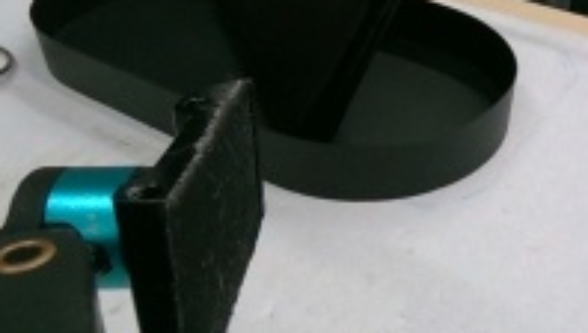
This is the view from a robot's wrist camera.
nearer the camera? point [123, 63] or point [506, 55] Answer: Point [506, 55]
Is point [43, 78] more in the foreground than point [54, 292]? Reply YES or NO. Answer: NO
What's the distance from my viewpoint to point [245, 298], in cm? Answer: 24.2 centimetres
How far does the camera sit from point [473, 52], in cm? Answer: 35.8 centimetres
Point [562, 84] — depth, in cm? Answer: 34.8 centimetres
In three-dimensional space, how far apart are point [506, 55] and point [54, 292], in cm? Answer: 29.7 centimetres
